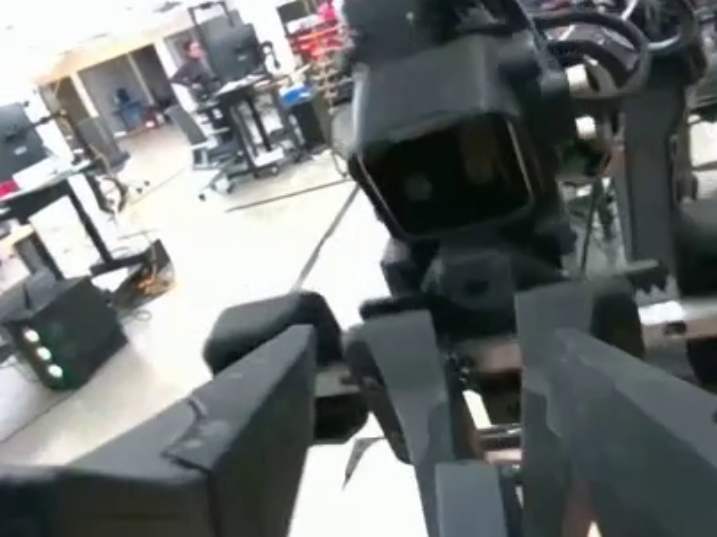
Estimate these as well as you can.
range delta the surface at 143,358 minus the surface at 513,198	3.16 m
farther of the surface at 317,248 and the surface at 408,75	the surface at 317,248
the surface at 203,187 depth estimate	6.21 m
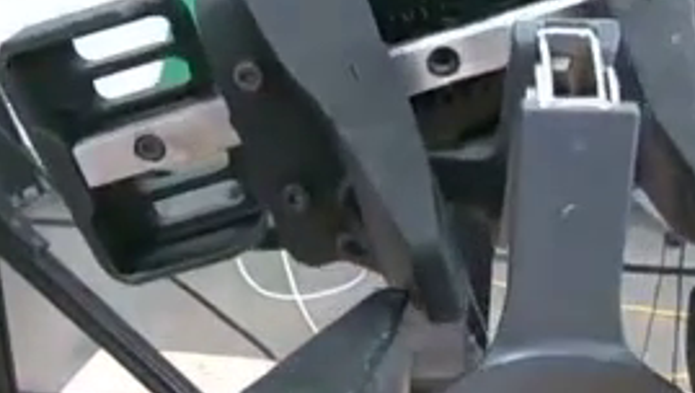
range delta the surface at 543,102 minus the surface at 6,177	-0.61 m
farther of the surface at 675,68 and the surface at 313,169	the surface at 313,169
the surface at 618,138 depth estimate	0.10 m
